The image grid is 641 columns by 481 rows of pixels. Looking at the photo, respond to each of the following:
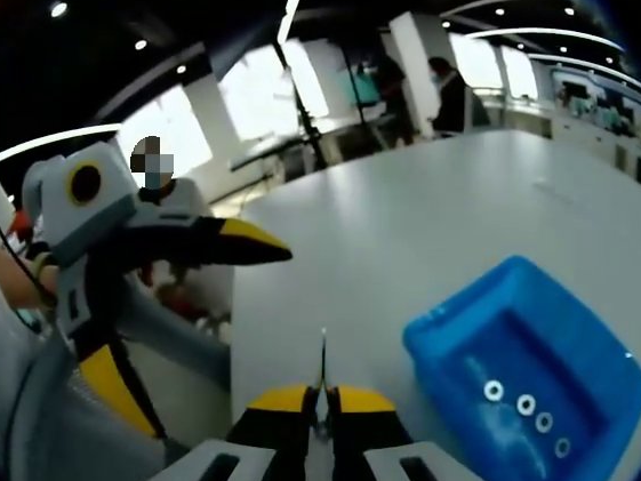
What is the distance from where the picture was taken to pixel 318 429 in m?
0.135

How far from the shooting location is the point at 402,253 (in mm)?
281

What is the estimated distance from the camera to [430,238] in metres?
0.290

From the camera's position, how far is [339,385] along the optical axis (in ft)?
0.536

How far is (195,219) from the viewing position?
5.88 inches

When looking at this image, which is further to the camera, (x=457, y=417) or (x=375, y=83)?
(x=375, y=83)

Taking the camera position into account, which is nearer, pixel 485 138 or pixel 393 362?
pixel 393 362

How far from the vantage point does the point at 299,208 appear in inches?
19.50

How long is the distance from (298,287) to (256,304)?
56 mm

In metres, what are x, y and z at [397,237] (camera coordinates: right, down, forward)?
(0.102, -0.006, 0.313)

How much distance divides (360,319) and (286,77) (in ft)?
2.723

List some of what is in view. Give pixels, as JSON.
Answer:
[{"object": "washers", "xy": [526, 403]}, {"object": "tweezers", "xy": [323, 369]}]

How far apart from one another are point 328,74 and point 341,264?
426.4 cm

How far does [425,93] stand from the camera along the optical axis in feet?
9.393

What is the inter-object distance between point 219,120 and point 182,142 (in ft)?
2.506

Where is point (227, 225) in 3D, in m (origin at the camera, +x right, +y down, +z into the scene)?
(-0.060, -0.010, 0.149)

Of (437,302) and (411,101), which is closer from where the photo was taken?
(437,302)

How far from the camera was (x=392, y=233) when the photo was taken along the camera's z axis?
322 mm
